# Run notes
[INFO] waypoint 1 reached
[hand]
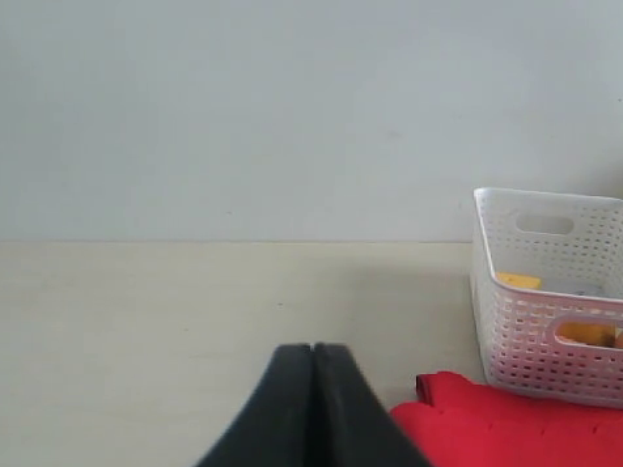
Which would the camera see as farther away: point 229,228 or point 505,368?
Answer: point 229,228
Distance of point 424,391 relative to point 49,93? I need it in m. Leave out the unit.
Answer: 0.472
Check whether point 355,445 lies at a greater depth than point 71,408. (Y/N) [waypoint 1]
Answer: N.
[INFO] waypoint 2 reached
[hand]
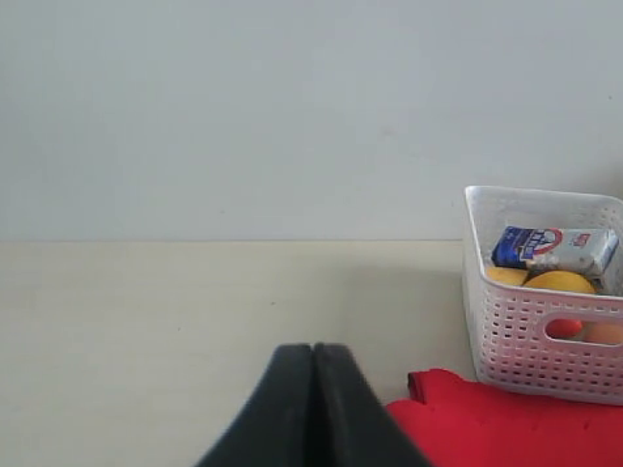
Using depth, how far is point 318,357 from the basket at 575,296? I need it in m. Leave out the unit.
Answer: 0.362
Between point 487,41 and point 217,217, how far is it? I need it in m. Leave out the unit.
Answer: 0.330
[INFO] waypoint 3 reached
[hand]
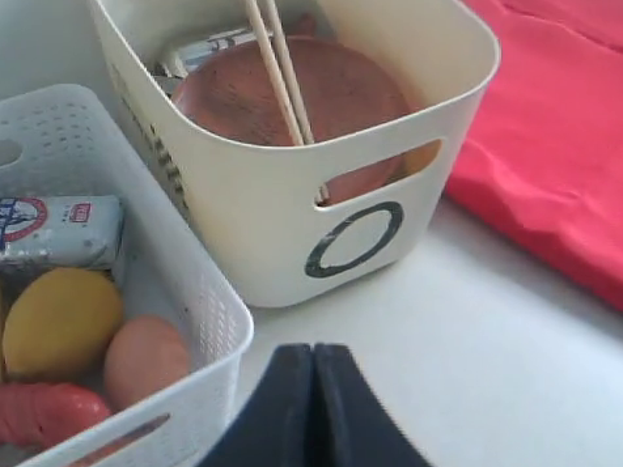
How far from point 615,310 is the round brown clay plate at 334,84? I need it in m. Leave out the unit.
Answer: 0.228
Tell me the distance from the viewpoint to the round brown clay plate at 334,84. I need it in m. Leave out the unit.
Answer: 0.402
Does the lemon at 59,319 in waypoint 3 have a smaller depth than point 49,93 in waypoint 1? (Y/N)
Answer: Y.
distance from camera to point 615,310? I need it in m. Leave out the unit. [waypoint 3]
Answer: 0.412
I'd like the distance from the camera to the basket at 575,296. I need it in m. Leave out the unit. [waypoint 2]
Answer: 0.427
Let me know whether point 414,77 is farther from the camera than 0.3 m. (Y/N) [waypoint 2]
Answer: Y.
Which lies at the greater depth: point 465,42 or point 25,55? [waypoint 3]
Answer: point 25,55
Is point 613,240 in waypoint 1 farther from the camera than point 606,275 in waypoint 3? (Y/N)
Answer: Y.
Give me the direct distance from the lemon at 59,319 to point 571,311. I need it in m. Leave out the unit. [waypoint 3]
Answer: 0.302
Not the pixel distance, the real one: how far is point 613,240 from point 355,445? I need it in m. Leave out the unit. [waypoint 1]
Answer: 0.566
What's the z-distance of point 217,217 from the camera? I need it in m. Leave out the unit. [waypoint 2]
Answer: 0.699
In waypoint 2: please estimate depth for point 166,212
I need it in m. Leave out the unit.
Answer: 0.692
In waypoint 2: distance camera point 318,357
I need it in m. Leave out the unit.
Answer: 0.109
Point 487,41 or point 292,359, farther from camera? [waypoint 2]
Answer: point 487,41
